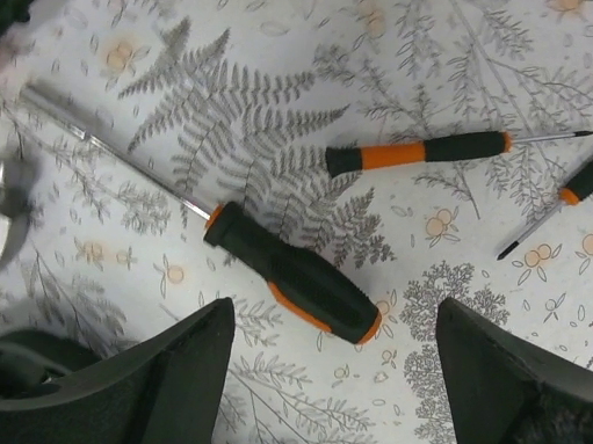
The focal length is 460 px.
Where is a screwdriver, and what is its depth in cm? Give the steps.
Pixel: (304, 283)
Opposite edges: (24, 87), (375, 332)
Apparent size = sqrt((375 - 24)^2 + (332 - 87)^2) = 428 px
Actual size ≈ 20.1 cm
Depth = focal length * actual size / apparent size = 460 * 20.1 / 428 = 21.6 cm
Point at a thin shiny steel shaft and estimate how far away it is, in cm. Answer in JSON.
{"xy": [31, 95], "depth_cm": 20.8}
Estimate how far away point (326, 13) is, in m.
0.217
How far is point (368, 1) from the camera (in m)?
0.218
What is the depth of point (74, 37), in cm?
20.7
